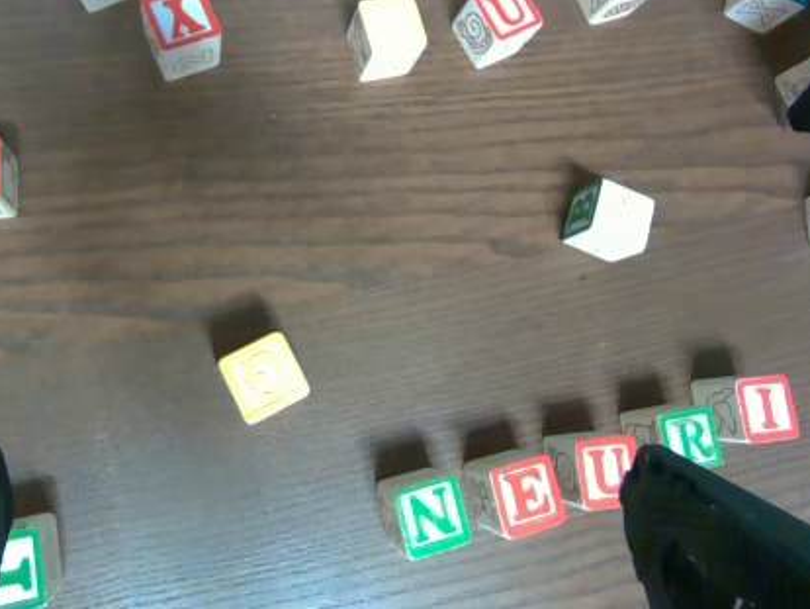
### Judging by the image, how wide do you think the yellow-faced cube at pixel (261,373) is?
3.0 centimetres wide.

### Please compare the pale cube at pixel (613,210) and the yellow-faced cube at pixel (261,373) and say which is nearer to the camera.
Closer: the yellow-faced cube

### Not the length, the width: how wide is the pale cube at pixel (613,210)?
That'd be about 3.9 centimetres.

